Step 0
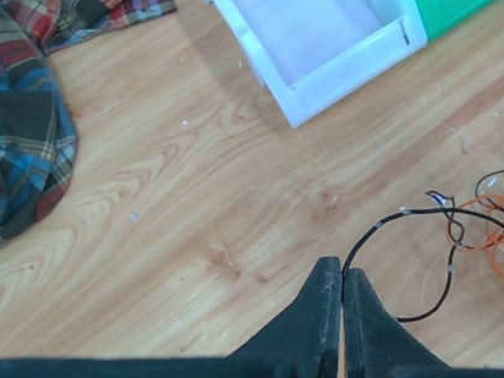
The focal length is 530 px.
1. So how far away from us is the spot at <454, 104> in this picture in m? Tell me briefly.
Depth: 0.393 meters.
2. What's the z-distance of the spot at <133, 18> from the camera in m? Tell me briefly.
About 0.462 meters from the camera.
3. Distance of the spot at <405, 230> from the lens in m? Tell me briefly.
Somewhere near 0.379 meters.
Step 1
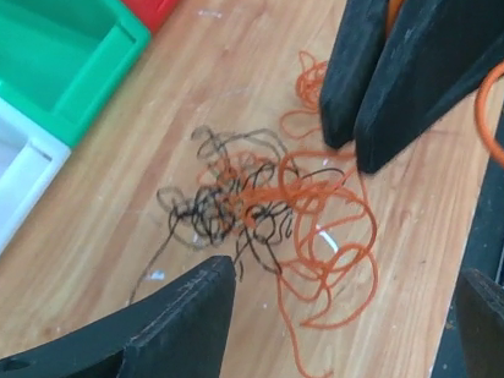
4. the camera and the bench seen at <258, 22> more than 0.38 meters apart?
yes
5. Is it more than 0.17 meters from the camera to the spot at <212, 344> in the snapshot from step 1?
no
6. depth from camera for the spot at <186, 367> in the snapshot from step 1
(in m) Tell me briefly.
Close to 0.111 meters.
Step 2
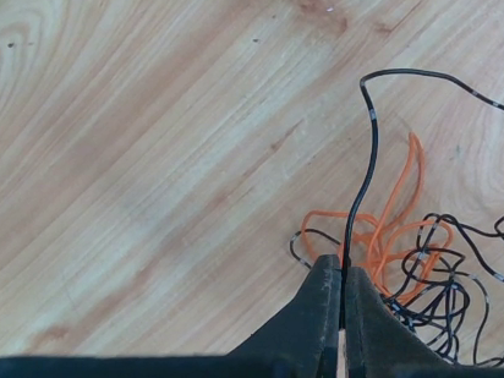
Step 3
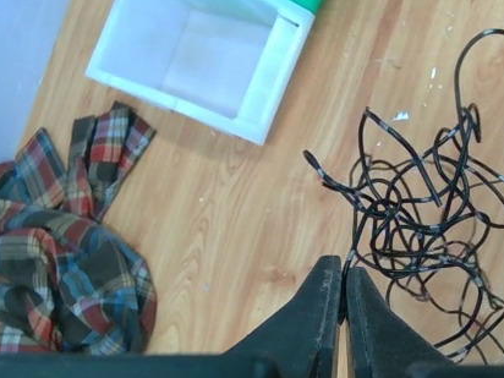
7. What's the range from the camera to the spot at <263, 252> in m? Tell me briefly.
About 0.465 meters.
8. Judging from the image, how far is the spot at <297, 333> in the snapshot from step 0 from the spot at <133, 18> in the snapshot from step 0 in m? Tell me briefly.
Straight line: 0.417 meters.
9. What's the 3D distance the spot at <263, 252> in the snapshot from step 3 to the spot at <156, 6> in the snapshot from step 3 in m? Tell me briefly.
approx 0.264 meters
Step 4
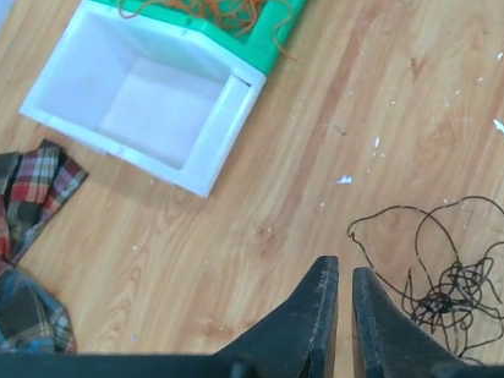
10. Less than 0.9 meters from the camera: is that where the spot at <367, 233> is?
yes
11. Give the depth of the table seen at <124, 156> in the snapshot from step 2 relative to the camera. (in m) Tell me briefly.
It's about 0.275 meters away.
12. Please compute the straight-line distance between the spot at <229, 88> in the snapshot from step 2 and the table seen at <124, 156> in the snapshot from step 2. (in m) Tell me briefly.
Just about 0.062 meters.
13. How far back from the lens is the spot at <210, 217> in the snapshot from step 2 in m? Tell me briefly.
About 0.270 meters from the camera.
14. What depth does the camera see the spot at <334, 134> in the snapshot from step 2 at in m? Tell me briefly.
Somewhere near 0.256 meters.
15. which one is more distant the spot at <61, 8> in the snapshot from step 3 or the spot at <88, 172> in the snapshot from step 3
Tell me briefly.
The farther one is the spot at <61, 8> in the snapshot from step 3.
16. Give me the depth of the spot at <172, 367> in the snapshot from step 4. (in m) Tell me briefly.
0.036 meters, roughly.
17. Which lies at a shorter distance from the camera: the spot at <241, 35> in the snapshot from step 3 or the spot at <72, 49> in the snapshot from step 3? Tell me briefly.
Should be the spot at <241, 35> in the snapshot from step 3.
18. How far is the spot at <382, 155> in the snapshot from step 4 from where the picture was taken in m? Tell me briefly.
Close to 0.436 meters.
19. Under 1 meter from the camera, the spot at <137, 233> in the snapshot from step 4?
yes
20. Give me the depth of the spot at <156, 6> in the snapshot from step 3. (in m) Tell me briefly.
Around 0.541 meters.
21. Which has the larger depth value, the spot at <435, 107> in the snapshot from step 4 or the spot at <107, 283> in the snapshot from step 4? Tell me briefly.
Farther: the spot at <107, 283> in the snapshot from step 4
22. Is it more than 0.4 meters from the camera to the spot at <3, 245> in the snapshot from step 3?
yes
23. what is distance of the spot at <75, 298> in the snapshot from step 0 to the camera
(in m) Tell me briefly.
0.421 meters.
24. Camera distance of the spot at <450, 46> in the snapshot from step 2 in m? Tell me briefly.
0.242 meters from the camera.
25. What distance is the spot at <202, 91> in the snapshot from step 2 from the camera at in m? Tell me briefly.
I'd estimate 0.265 meters.
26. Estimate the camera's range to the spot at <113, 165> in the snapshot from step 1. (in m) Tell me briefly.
Looks like 0.461 meters.
